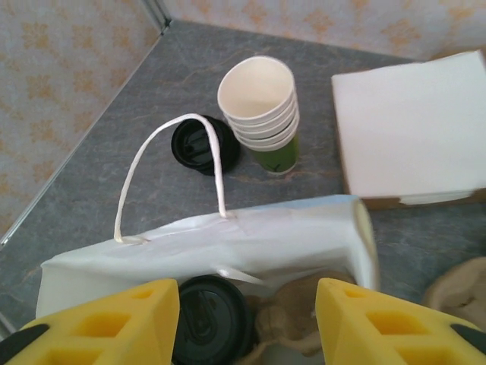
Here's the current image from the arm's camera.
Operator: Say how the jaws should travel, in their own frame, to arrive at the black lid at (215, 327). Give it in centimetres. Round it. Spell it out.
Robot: three centimetres to the left, then seventeen centimetres down, then twelve centimetres forward
